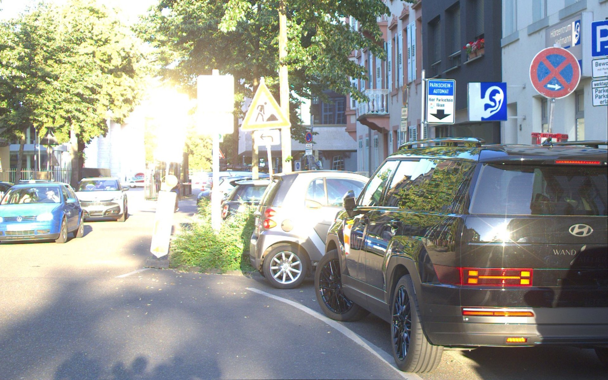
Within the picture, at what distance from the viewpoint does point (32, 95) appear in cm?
4373

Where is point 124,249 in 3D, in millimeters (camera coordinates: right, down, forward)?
(-3680, 1311, 22536)

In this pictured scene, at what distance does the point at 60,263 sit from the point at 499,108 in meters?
9.61

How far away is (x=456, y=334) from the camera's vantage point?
289 inches

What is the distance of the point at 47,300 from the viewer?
42.1ft

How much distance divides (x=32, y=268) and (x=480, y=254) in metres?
11.8

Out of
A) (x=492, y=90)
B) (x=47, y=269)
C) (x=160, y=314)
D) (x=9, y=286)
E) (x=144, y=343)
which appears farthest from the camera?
(x=492, y=90)

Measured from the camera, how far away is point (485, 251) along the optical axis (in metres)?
7.10

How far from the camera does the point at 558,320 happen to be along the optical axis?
720 cm

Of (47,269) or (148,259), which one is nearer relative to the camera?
(47,269)

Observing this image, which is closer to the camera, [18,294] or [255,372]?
[255,372]

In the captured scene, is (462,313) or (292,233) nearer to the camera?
(462,313)

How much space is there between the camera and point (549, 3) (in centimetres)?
2212

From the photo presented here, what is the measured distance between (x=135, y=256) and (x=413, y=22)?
1953 cm

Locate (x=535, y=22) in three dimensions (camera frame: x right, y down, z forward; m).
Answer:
(4.87, -3.40, 22.66)

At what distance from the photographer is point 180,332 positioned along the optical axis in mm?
10158

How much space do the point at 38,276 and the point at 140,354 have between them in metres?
7.53

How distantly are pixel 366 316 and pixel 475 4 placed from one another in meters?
18.0

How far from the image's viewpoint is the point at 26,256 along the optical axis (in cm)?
2043

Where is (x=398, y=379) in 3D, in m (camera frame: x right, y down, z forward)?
(0.71, 1.41, 7.97)

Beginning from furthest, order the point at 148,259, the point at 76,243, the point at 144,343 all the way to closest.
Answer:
the point at 76,243 → the point at 148,259 → the point at 144,343

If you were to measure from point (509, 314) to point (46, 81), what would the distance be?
38.3 m

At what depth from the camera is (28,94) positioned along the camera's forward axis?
43979 mm
